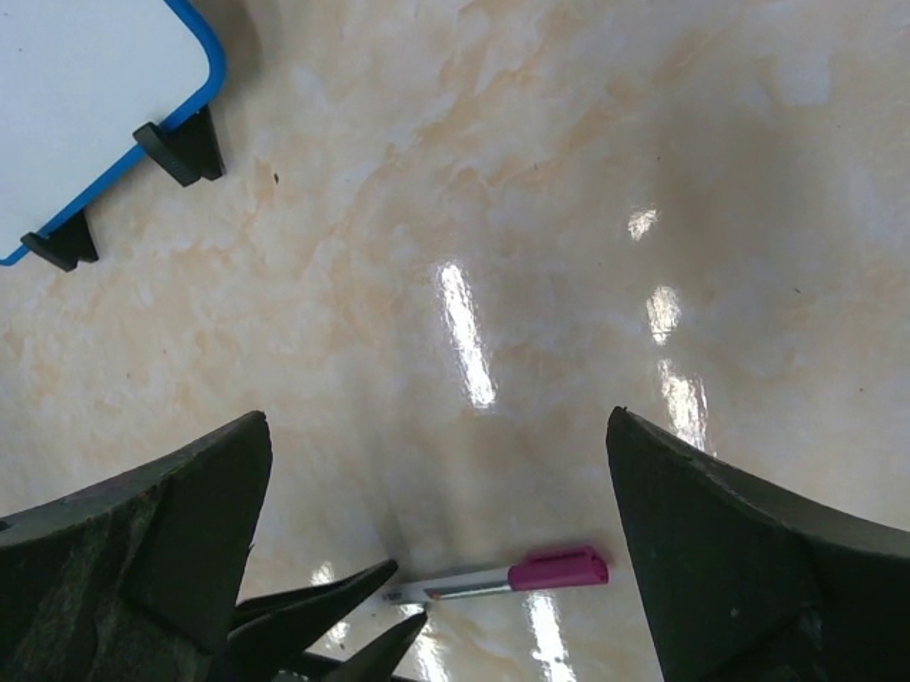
(1) Hooking the whiteboard located at (93, 70) and towing it rightward across the picture would take it which way, toward the centre or away from the centre? Format: JSON
Solution: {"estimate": "toward the centre"}
(2) If someone accidentally deleted half the image and the part of the whiteboard located at (93, 70) vanished, which half went, right or left? Format: JSON
Solution: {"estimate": "left"}
